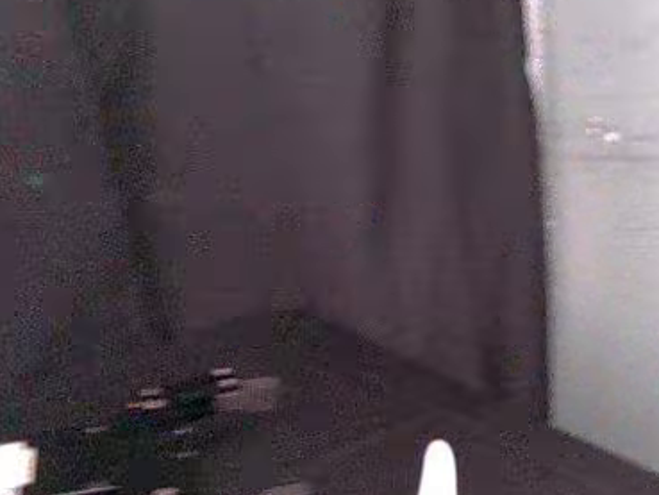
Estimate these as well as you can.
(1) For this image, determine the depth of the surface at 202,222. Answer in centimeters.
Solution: 83.2
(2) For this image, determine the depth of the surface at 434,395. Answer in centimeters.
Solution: 62.6
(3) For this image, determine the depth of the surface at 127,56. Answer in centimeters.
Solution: 74.9
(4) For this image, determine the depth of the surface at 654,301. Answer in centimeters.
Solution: 78.3
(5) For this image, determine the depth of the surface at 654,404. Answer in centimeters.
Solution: 81.4
